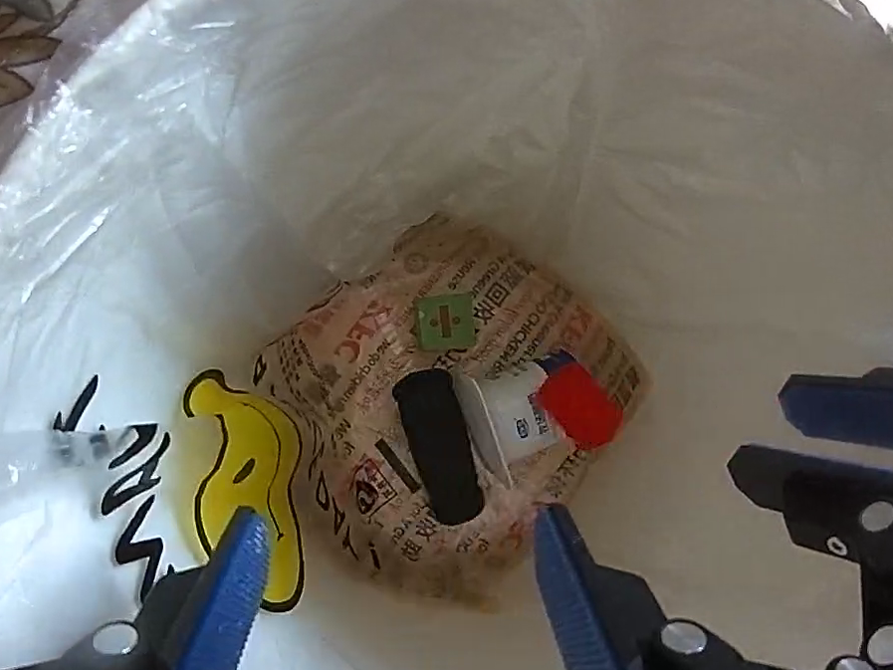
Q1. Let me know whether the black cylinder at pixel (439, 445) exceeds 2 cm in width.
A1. Yep

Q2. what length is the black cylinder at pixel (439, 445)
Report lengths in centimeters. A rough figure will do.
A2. 9 cm

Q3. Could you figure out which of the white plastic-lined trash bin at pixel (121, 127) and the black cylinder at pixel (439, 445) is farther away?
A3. The black cylinder

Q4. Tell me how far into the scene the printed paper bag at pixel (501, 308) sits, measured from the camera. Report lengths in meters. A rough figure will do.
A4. 0.36 m

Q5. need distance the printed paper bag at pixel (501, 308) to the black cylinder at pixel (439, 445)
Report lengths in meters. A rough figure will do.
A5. 0.09 m

